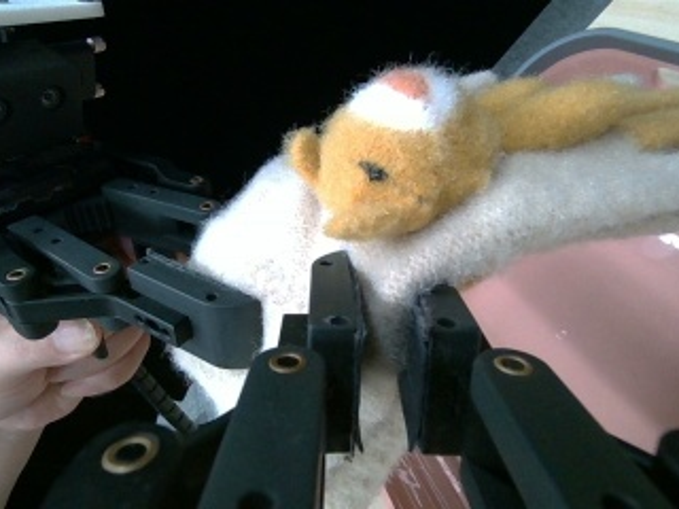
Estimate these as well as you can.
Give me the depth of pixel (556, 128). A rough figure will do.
It's about 10cm away.
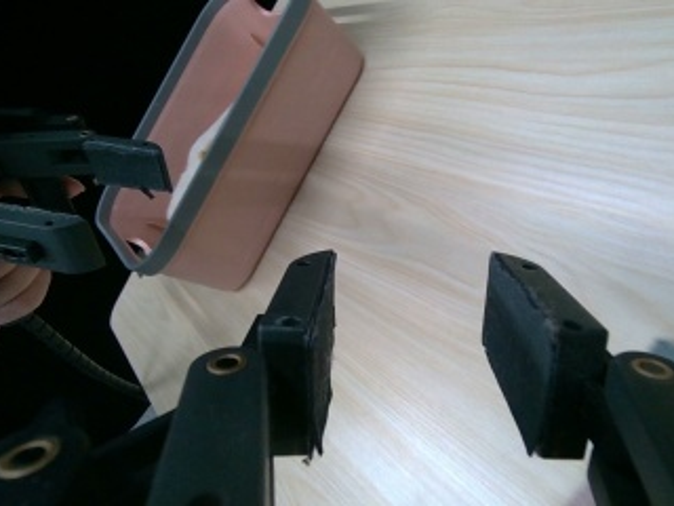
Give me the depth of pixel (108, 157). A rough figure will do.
It's about 23cm away.
